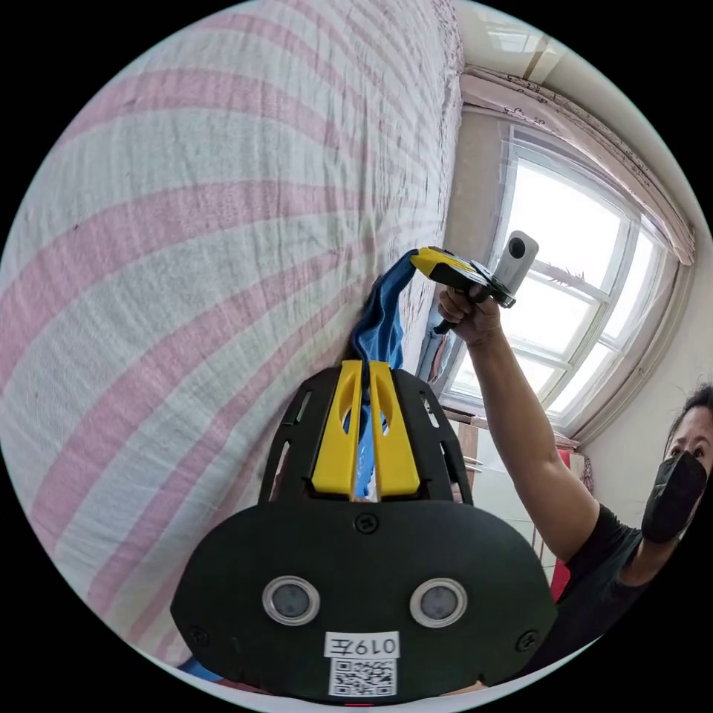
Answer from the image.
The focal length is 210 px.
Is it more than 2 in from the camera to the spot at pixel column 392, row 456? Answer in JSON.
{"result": true}
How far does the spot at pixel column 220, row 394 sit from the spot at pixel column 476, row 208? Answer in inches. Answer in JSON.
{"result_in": 67.3}
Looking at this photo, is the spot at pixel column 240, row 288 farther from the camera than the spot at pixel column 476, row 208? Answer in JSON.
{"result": false}
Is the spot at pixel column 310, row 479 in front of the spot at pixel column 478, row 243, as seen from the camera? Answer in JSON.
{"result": true}
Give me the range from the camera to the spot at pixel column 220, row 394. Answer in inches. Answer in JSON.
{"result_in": 2.8}
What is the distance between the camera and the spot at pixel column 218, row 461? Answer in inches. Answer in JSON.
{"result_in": 3.0}
